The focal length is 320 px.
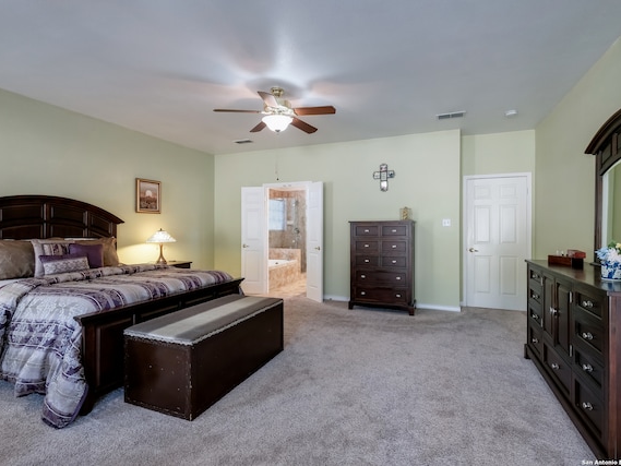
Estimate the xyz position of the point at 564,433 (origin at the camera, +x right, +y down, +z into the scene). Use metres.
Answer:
(1.53, 1.21, 1.87)

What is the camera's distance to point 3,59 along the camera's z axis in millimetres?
2926

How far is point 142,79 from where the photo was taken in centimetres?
321

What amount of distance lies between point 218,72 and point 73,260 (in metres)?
2.38

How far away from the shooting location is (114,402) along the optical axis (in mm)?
2361

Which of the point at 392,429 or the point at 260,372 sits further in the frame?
the point at 260,372

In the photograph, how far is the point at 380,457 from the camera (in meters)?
1.74

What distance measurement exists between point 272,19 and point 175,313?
2.34 m

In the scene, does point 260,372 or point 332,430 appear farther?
point 260,372

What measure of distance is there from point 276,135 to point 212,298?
279 cm

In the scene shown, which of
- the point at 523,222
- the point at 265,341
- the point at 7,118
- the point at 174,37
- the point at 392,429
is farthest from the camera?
the point at 523,222

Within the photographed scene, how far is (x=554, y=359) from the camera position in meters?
2.28

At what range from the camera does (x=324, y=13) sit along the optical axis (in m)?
2.18

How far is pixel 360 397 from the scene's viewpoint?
2.35 meters

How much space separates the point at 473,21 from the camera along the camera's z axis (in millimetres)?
2199

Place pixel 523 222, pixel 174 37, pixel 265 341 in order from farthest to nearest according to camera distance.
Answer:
1. pixel 523 222
2. pixel 265 341
3. pixel 174 37

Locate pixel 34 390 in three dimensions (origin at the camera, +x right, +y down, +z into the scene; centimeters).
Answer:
(-183, 105, 225)

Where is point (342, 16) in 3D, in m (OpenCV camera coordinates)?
(0.22, -1.49, 2.21)

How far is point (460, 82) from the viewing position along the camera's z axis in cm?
312

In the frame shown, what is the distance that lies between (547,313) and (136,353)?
10.0 ft

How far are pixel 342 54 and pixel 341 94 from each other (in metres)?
0.81

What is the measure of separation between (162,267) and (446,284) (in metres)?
3.93
